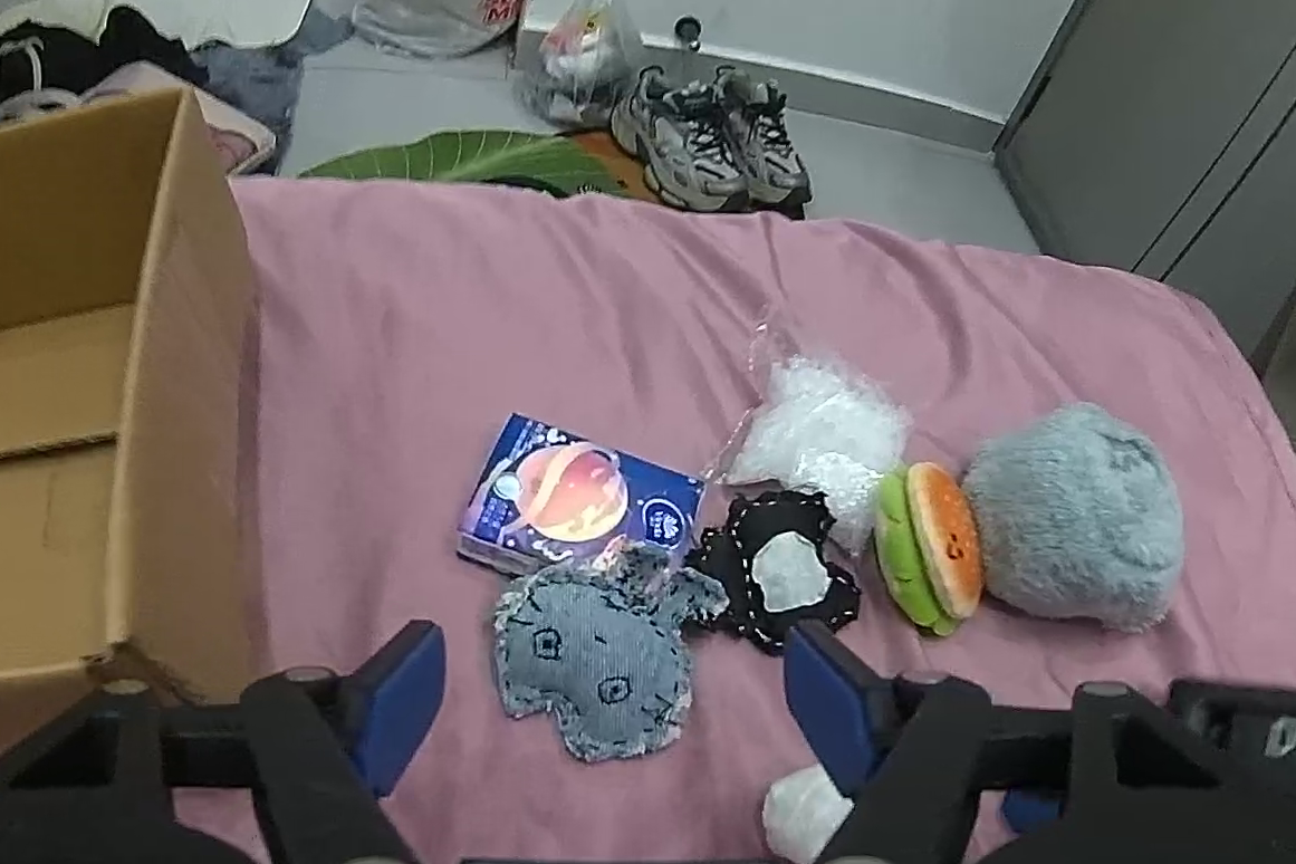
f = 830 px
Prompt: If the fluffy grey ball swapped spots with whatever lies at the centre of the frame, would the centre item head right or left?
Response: right

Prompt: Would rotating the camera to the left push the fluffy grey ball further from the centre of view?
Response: yes

